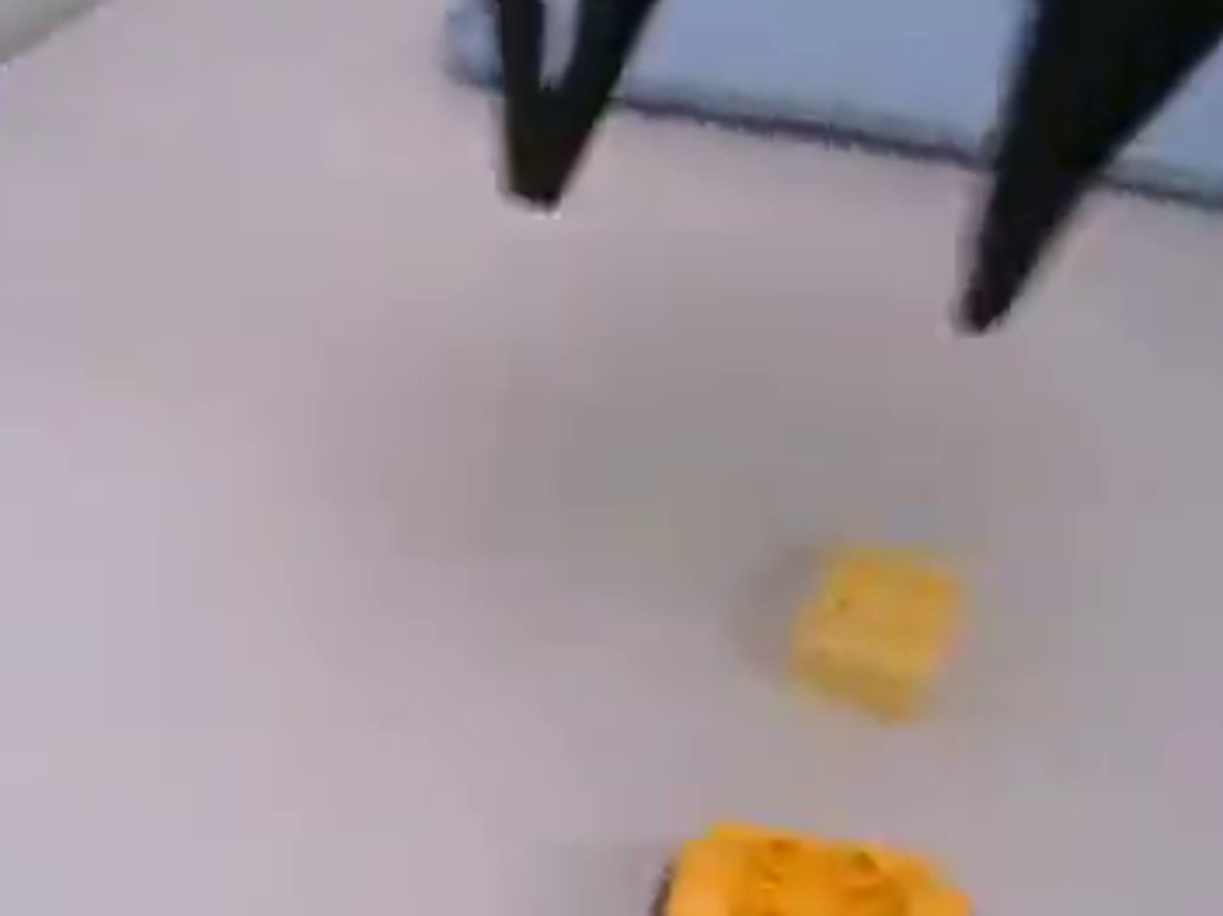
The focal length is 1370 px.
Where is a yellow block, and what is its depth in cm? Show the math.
Location: (883, 628)
Edge pixels: (850, 704), (902, 549)
Size in the image = √((902 - 850)² + (704 - 549)²) = 163 px
Physical size ≈ 4.0 cm
Distance from the camera = focal length · physical size / size in the image = 1370 · 4.0 / 163 = 33.6 cm
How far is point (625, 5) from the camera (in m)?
0.276
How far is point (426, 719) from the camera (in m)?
0.321
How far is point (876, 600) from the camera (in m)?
0.323
